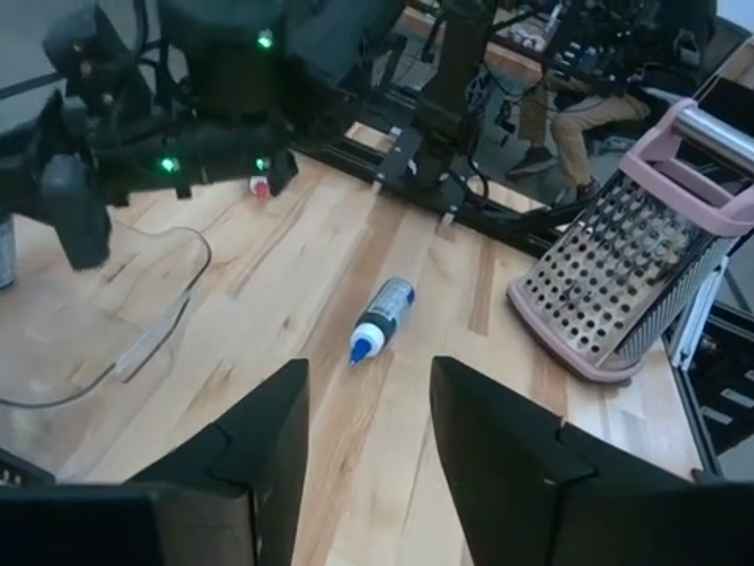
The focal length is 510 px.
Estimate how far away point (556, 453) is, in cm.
6.5
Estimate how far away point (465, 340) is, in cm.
53.2
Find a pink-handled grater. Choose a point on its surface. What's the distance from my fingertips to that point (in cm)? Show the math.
Where the fingertips would meet: pixel (377, 377), depth ≈ 11.0 cm
Pink-handled grater: pixel (641, 235), depth ≈ 47.0 cm
Ahead = object depth − fingertip depth = 47.0 − 11.0 = 36.0 cm
Right of the fingertips ≈ 28.0 cm
Down from the fingertips ≈ -6.8 cm
Distance = √(ahead² + right² + down²) = √(36.0² + 28.0² + (-6.8)²) = 46.1 cm
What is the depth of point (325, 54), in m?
0.31
